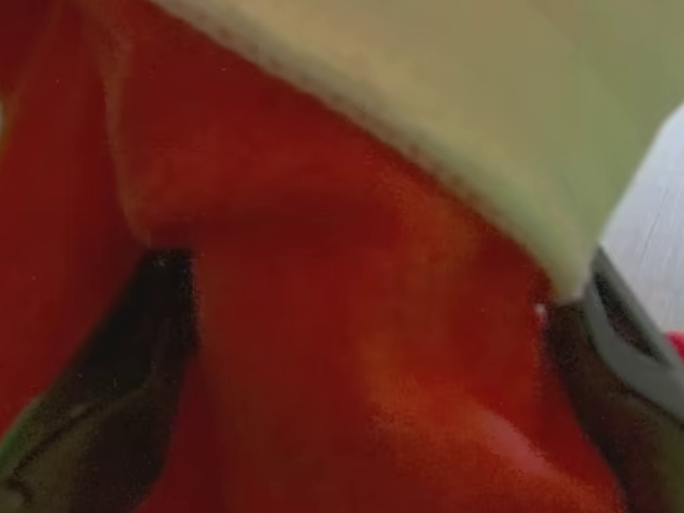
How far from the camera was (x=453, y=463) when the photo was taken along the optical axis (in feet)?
0.322

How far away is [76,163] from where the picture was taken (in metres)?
0.099

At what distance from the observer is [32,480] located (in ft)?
0.317

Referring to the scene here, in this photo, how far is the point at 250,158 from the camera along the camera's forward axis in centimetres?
8.3

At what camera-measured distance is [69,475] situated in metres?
0.099

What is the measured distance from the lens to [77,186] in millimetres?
99

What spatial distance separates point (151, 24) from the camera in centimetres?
8.4

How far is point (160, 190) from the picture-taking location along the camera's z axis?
86mm

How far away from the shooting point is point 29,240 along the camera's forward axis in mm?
101
